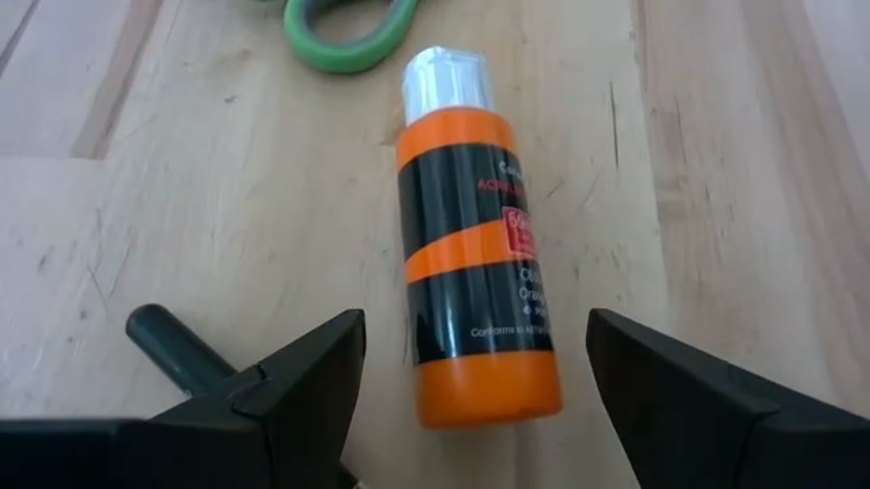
Question: Jaw opening for the orange paint bottle, in millimetres? Just the number.
Answer: 31

Question: What is the depth value of the orange paint bottle, in millimetres? Just the number.
Answer: 95

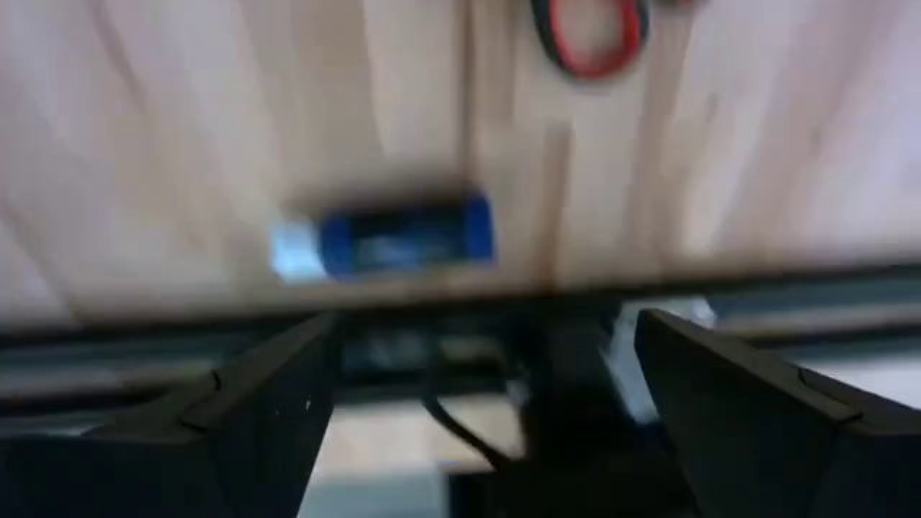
Question: Jaw opening for the blue tube, in millimetres? Just the number.
Answer: 30

Question: What is the depth value of the blue tube, in millimetres? Just the number.
Answer: 202

